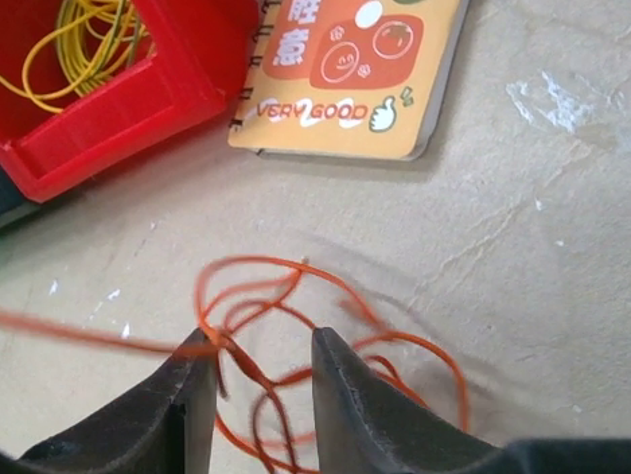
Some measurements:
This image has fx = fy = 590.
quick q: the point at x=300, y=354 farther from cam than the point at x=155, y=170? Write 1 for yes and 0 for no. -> 0
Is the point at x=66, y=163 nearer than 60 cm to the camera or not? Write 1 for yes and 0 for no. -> 1
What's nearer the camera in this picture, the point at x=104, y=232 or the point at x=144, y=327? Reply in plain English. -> The point at x=104, y=232 and the point at x=144, y=327 differ in depth, and the closer of them is the point at x=144, y=327.
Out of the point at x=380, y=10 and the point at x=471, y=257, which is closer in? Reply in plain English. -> Of the two, the point at x=380, y=10 and the point at x=471, y=257, the one nearest the camera is the point at x=471, y=257.
